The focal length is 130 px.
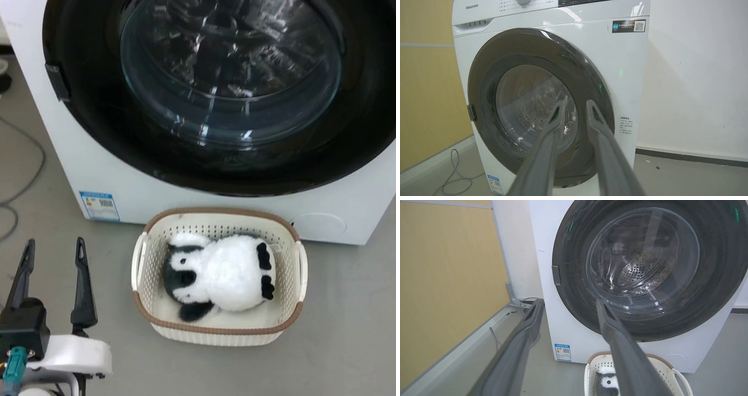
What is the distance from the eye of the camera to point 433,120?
823 millimetres

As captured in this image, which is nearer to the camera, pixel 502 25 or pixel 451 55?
pixel 502 25

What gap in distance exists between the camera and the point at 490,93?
0.449 m

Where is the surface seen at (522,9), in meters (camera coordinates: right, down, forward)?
(-0.134, -0.234, 0.346)

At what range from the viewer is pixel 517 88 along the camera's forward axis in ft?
1.493

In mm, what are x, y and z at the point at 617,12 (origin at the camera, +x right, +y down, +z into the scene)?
(94, -185, 284)

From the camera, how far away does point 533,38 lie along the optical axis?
322mm

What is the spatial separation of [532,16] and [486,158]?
0.590m

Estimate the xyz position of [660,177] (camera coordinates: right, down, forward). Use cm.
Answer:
(47.8, 44.0, 71.6)

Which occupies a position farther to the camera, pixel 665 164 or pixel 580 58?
pixel 665 164

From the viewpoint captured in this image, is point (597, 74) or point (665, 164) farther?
point (665, 164)

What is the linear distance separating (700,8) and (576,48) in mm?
707

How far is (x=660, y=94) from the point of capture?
2.453 ft

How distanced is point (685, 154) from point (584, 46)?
0.941 meters

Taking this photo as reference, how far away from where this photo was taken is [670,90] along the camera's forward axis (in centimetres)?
72.7

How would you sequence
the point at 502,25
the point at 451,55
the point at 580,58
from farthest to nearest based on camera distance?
the point at 451,55 > the point at 502,25 > the point at 580,58

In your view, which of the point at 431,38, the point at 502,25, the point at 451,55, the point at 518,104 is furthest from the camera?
the point at 451,55

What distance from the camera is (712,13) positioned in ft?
1.889

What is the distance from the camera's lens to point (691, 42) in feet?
2.085

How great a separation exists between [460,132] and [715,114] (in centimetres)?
167.3

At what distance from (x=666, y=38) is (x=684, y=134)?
0.558 metres

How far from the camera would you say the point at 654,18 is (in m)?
0.651

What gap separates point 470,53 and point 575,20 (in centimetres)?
37.3
